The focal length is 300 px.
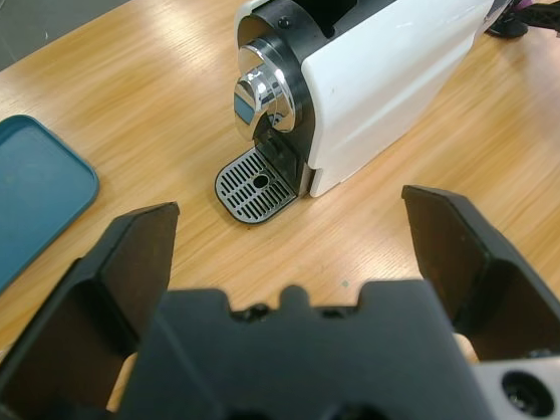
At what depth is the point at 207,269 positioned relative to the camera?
1.153 feet

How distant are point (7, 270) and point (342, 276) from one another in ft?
1.277

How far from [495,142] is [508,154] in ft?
0.078

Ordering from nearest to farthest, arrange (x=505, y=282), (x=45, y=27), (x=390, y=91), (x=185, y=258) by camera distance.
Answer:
(x=505, y=282)
(x=390, y=91)
(x=185, y=258)
(x=45, y=27)

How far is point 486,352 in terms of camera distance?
0.248 feet

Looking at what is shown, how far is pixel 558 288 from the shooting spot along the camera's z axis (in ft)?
1.151

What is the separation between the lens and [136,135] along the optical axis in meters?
0.401

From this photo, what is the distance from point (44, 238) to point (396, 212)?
0.428 m

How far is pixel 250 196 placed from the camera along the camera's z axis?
35.4cm

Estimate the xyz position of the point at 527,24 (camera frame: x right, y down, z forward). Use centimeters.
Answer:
(38.5, -28.8, 45.5)

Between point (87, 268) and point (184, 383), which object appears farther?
point (87, 268)

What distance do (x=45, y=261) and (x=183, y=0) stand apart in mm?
415

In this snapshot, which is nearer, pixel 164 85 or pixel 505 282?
pixel 505 282

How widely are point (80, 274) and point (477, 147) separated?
47.6cm

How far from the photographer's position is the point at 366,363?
0.044 m

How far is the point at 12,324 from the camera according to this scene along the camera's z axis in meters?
0.328

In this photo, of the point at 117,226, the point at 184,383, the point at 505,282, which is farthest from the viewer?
the point at 117,226

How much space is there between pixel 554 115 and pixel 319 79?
45.7 centimetres

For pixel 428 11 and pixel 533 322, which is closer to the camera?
pixel 533 322

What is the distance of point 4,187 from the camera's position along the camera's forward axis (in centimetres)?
37.2

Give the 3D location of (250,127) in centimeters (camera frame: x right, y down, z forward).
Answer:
(-2.3, -6.5, 23.8)

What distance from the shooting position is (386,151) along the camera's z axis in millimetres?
404

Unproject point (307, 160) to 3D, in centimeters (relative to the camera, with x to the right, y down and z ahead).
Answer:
(2.4, -4.3, 26.3)
